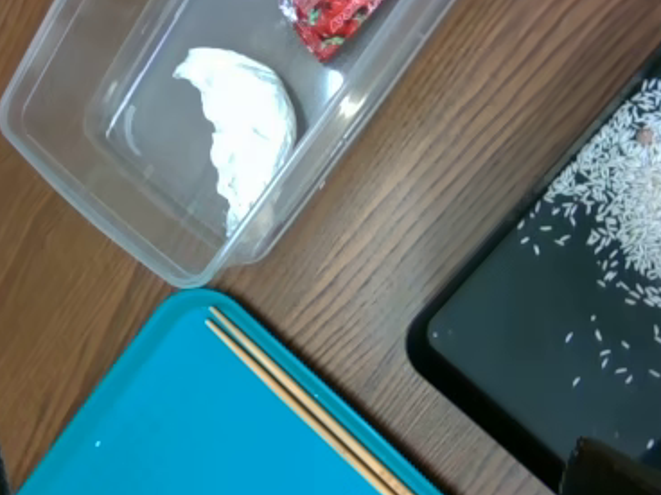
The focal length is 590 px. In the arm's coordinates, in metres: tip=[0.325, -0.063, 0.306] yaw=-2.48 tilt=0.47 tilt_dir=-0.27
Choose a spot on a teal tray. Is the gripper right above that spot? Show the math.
Teal tray: pixel (187, 486)
Going straight down, the gripper lands at: (417, 280)
Offset right in the picture ≈ -0.172 m
Offset up in the picture ≈ -0.169 m
Picture right, in the arm's axes = (cos(yaw), sin(yaw)) = (cos(-2.48), sin(-2.48)) = (-0.789, -0.614)
Picture up, in the arm's axes = (-sin(yaw), cos(yaw)) = (0.614, -0.789)
Move = offset right × picture right + offset up × picture up = -0.172 × (-0.789, -0.614) + (-0.169) × (0.614, -0.789) = (0.032, 0.239) m
Target = tip + move = (0.325, -0.063) + (0.032, 0.239) = (0.357, 0.176) m
Distance to move = √(0.032² + 0.239²) = 0.241 m
Lined up (within 0.02 m)? 0.241 ≥ 0.02, so no
